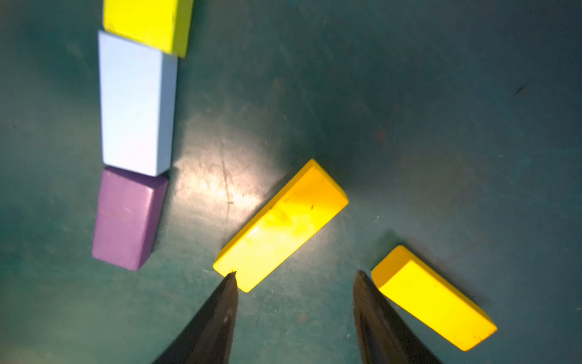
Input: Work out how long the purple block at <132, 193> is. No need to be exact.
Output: approximately 61 mm
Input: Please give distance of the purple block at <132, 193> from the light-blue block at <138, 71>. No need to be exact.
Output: approximately 62 mm
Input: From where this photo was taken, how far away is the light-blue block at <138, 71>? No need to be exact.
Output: approximately 97 mm
